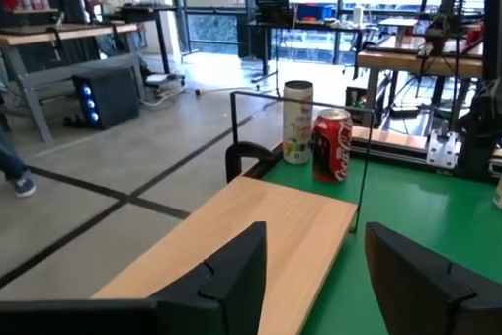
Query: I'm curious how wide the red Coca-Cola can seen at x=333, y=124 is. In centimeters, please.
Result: roughly 6.6cm
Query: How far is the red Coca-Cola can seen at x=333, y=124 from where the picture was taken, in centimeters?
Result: roughly 55.7cm
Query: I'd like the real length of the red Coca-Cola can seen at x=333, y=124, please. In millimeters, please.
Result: roughly 133mm
